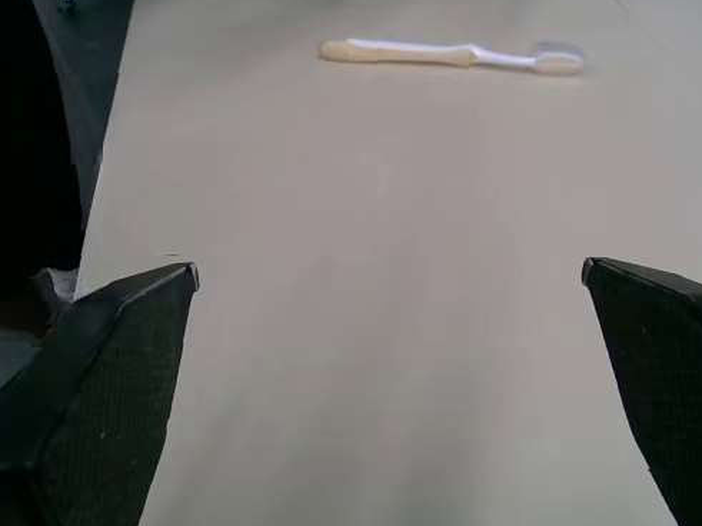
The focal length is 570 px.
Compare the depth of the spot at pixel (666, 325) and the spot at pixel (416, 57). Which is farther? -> the spot at pixel (416, 57)
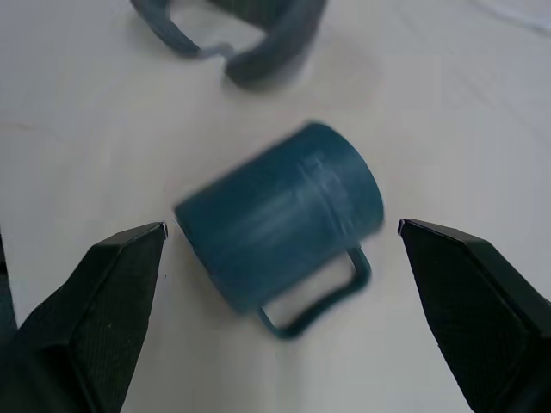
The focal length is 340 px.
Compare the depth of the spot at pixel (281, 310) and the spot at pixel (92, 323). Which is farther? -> the spot at pixel (281, 310)
